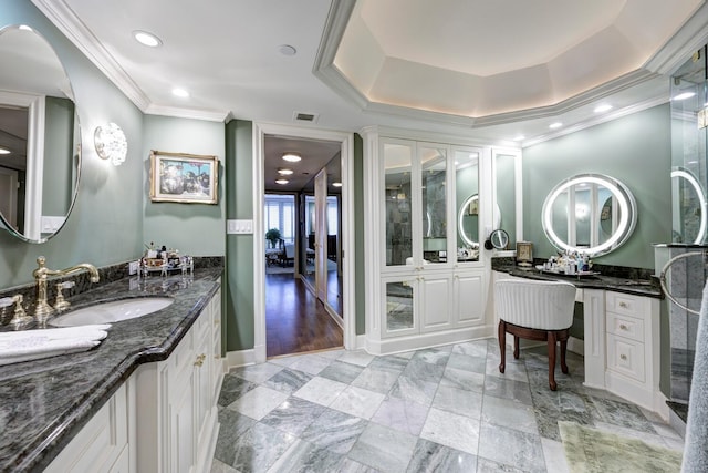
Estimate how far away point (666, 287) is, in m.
1.64
